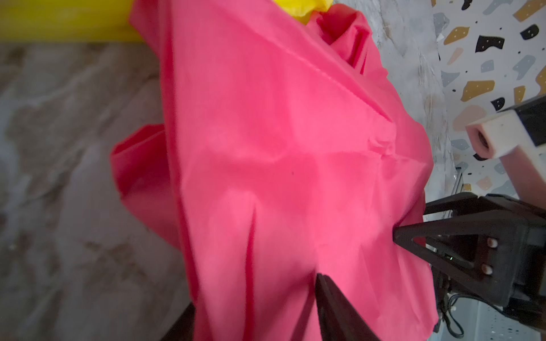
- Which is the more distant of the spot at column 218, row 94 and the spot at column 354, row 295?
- the spot at column 354, row 295
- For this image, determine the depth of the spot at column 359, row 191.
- 0.126 m
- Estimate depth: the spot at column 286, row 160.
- 0.082 m
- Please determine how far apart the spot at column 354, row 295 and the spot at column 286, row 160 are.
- 0.103 m
